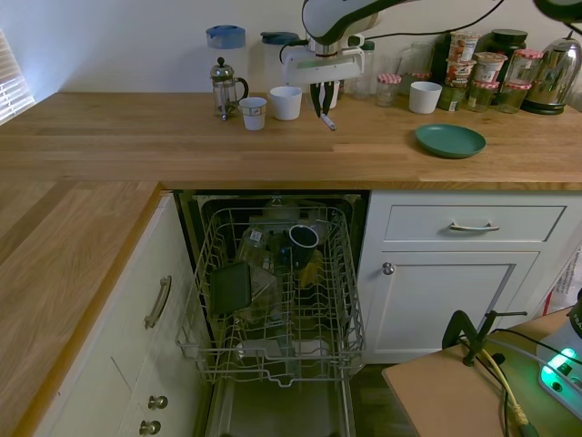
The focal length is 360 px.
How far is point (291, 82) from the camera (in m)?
0.84
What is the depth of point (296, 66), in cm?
82.3
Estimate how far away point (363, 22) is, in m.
0.67
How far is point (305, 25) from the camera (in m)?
0.66
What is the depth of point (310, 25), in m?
0.65
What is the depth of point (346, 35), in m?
0.67
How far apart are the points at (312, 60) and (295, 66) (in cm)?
4.1
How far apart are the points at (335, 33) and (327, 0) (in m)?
0.05
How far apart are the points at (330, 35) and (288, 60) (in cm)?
18.0
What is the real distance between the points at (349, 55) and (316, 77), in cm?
8.9
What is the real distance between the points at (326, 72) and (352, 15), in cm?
24.5
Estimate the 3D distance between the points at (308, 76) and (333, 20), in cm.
22.2
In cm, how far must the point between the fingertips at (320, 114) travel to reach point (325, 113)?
1.6
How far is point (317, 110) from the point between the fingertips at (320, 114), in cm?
2.4
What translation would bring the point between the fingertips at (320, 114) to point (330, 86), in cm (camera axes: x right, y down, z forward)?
2.0, -5.0, -5.9
